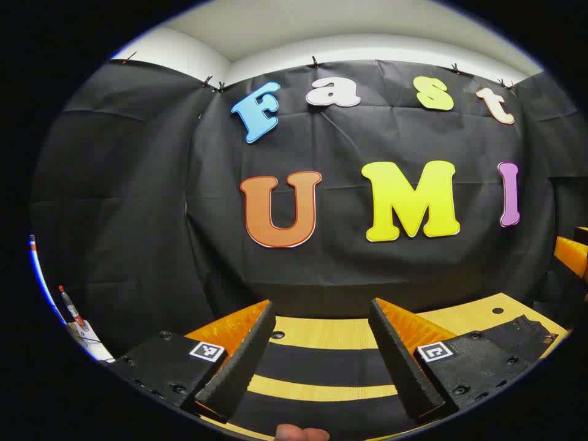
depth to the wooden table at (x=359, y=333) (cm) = 53.8
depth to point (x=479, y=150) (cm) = 55.1
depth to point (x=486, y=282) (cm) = 53.9
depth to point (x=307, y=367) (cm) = 38.4
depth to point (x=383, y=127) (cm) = 67.4
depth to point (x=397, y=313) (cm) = 10.5
